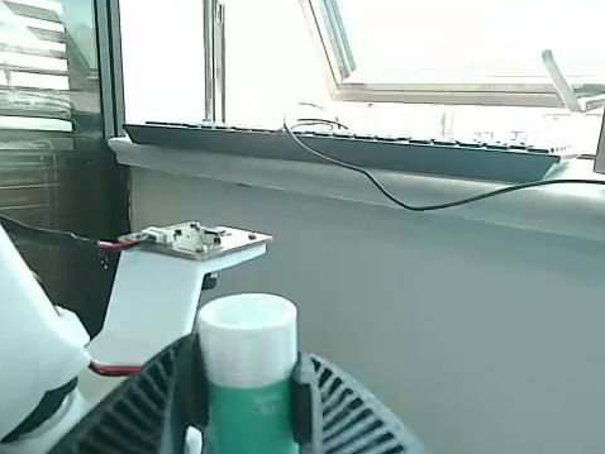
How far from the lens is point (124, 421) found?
0.095 metres

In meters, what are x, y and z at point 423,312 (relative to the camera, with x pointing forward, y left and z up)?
(0.508, -0.107, -0.076)

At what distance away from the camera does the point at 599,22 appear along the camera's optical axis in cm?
89.0

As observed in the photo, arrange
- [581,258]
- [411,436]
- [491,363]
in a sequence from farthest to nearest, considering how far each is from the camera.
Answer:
[491,363]
[581,258]
[411,436]

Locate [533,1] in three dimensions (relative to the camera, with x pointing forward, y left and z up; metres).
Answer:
(0.933, -0.362, 0.353)

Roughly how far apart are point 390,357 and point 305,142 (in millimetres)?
220

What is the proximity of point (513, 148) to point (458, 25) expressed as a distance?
0.643 m

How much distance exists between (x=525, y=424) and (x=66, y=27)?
78.0cm

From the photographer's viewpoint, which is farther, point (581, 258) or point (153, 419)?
point (581, 258)

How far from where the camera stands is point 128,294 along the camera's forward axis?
19.8cm

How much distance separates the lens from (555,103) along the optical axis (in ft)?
3.203

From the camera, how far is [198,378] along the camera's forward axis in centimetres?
11.6

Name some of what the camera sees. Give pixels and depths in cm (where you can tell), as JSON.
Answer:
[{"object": "long sill", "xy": [389, 190], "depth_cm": 49.3}, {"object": "window", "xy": [466, 9]}, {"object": "white wall", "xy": [491, 326], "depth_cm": 47.2}]

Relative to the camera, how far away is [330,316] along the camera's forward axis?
57.4 centimetres

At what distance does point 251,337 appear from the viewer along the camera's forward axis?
4.36 inches

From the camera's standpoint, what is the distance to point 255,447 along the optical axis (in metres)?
0.118

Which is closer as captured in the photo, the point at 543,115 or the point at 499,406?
the point at 499,406

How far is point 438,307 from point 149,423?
1.408 ft
